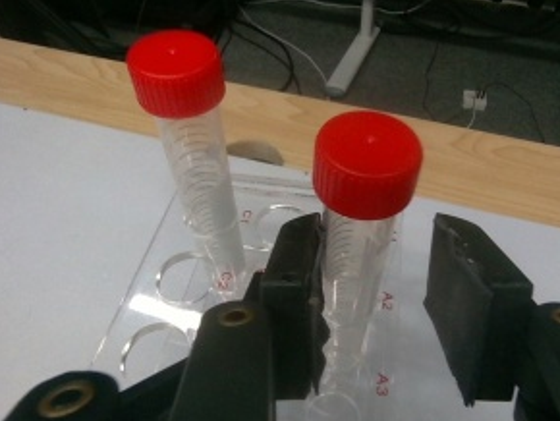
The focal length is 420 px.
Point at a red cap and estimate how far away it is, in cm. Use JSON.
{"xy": [367, 145], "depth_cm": 7.8}
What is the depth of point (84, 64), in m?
0.354
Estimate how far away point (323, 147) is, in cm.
7.8
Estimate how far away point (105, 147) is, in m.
0.261
